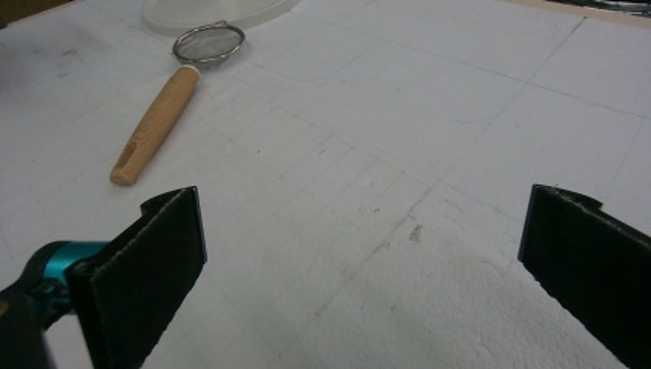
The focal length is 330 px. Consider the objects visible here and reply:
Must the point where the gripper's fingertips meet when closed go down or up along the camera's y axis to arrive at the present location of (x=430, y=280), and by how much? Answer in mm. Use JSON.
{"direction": "down", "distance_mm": 38}

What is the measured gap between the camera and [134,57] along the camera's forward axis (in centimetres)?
35.5

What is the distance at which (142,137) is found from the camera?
231 mm

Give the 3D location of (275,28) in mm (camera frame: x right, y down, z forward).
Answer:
(-54, -170, 364)

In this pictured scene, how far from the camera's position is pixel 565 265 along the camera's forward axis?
0.236ft

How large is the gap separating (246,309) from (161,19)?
0.384 m

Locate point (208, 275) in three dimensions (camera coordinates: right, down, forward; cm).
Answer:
(-6.0, 4.7, 17.0)

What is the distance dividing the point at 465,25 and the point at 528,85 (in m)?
0.110

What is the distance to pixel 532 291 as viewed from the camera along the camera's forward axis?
146mm

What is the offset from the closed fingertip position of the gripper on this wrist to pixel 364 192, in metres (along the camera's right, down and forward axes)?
(0.014, -0.001, 0.083)

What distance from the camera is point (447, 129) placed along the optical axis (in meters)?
0.223

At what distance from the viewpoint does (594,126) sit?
0.688 feet

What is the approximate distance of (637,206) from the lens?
168mm

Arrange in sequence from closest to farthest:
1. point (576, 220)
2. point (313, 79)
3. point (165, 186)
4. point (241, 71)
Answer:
point (576, 220)
point (165, 186)
point (313, 79)
point (241, 71)

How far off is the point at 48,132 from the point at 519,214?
1.160ft

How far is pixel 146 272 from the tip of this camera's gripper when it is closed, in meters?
0.064

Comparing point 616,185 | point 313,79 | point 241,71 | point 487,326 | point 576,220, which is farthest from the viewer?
point 241,71

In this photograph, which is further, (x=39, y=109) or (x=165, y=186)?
(x=39, y=109)

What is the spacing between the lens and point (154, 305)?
7.4 cm

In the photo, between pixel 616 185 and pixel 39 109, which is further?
pixel 39 109

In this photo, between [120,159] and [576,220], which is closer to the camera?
[576,220]

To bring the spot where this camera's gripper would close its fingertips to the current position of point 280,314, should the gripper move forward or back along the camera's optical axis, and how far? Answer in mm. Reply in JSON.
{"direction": "forward", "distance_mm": 40}

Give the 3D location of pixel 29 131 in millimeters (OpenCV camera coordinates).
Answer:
(-251, -45, 281)

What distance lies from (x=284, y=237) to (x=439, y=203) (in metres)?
0.087

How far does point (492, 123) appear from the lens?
222mm

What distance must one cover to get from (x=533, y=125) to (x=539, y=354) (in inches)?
5.75

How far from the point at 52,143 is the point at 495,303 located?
1.072 feet
